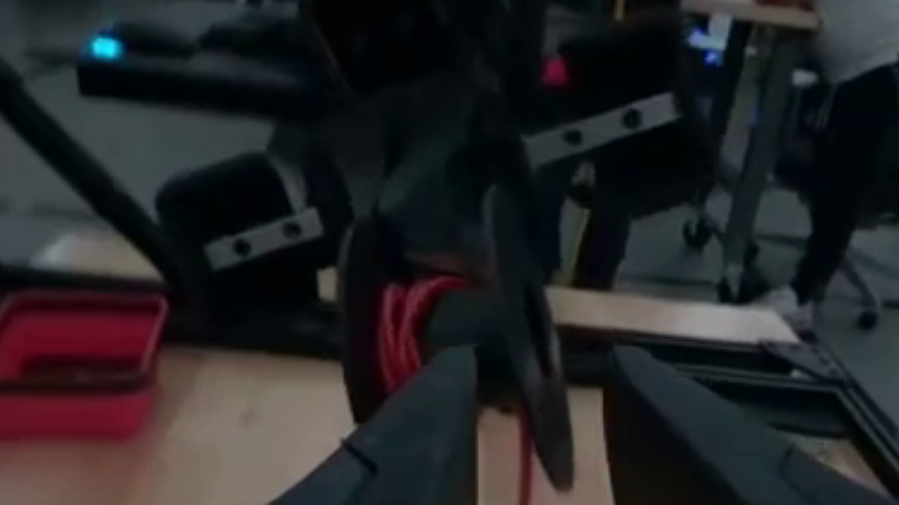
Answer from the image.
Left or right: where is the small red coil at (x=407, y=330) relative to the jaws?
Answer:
Left
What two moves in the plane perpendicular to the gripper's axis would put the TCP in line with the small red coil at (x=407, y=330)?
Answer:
Left by 2.5 centimetres and down by 3.3 centimetres
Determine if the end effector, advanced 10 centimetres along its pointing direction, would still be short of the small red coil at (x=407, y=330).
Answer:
Nope
